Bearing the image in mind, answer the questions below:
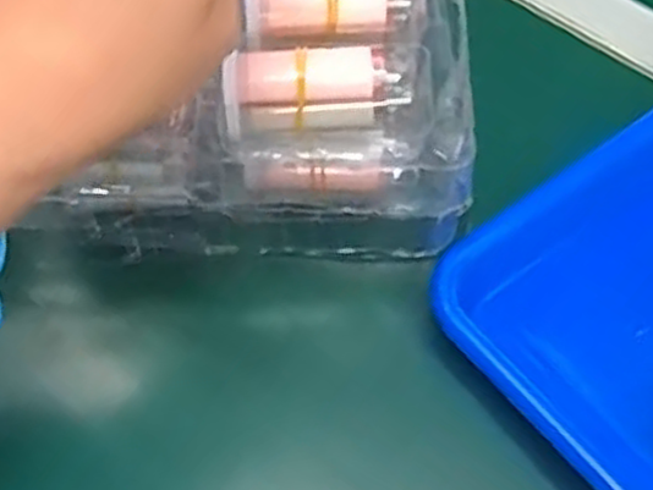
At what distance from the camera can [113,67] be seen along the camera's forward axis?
9.80 inches

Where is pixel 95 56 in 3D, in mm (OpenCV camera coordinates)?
(-66, -54, 247)

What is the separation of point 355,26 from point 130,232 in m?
0.139

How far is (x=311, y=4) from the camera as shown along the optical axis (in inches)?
14.91

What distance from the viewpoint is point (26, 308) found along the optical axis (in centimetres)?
47.2

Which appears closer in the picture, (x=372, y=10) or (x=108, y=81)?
(x=108, y=81)

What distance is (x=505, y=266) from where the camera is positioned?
41.7cm

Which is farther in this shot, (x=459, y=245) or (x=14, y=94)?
(x=459, y=245)

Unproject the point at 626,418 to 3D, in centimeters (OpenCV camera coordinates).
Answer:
(12.3, 7.2, 39.1)

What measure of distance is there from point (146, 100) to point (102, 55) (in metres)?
0.020

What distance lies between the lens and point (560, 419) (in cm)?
38.4

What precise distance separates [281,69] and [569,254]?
0.169 m

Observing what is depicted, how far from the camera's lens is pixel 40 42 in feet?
0.802

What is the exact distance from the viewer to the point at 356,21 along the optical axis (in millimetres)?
378

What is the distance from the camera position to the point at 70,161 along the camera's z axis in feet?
0.853

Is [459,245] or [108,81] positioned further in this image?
[459,245]

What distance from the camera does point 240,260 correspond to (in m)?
0.432

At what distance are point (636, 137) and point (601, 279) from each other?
0.070 meters

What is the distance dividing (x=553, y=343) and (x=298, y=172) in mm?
136

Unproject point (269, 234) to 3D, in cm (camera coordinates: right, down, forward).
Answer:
(-2.8, -0.6, 41.6)
